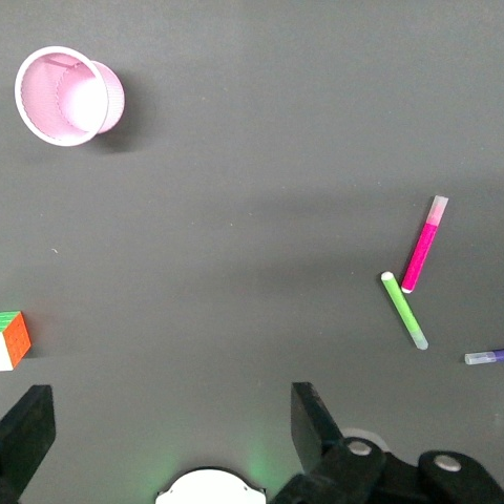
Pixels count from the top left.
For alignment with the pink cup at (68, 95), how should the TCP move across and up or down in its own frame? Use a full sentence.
The alignment correction needed for the pink cup at (68, 95) in the gripper frame is 14.4 centimeters to the left and 22.4 centimeters up.
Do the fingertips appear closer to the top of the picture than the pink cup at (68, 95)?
No.
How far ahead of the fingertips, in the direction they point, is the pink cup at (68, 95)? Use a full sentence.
In the gripper's forward direction, the gap from the tips to the pink cup at (68, 95) measures 33.3 centimeters.
